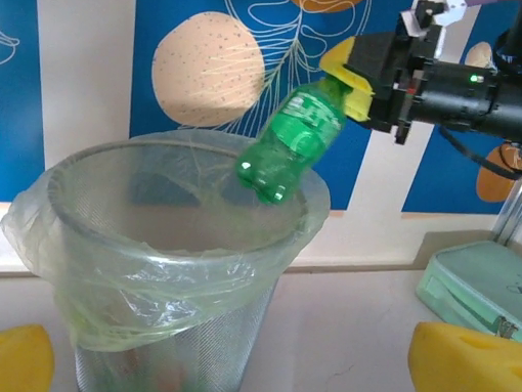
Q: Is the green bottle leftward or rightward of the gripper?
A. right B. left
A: A. right
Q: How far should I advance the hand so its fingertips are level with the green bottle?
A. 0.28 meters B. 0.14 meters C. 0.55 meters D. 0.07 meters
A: A. 0.28 meters
